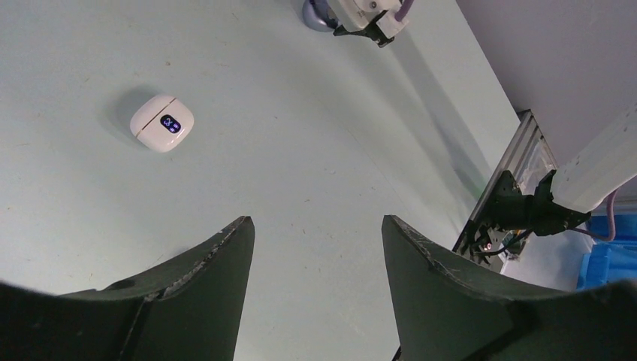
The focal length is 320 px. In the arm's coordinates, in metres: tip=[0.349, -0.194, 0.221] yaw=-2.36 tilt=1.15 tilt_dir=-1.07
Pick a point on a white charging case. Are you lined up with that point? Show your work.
White charging case: at (162, 123)
Going straight down, the gripper lands at: (208, 235)
Offset right in the picture ≈ -0.054 m
Offset up in the picture ≈ 0.102 m
Picture right, in the arm's axes = (cos(yaw), sin(yaw)) = (cos(-2.36), sin(-2.36)) = (-0.710, -0.704)
Picture up, in the arm's axes = (-sin(yaw), cos(yaw)) = (0.704, -0.710)
Move = offset right × picture right + offset up × picture up = -0.054 × (-0.710, -0.704) + 0.102 × (0.704, -0.710) = (0.110, -0.034) m
New position = tip + move = (0.349, -0.194) + (0.110, -0.034) = (0.459, -0.228) m
Length of the move = √(0.110² + (-0.034)²) = 0.115 m
Lined up (within 0.02 m)? 0.115 ≥ 0.02, so no
